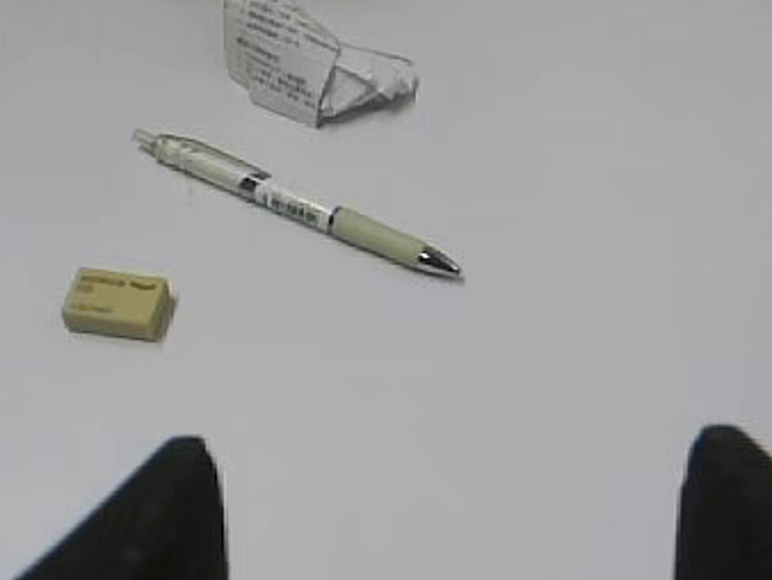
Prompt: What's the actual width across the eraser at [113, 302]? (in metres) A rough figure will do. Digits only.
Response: 0.02

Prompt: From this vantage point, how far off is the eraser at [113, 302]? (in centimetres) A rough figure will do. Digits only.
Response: 40

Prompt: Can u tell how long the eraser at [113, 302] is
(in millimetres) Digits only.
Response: 36

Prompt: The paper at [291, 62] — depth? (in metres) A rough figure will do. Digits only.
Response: 0.46

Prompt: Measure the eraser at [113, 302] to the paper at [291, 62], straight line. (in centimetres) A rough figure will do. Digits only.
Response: 13

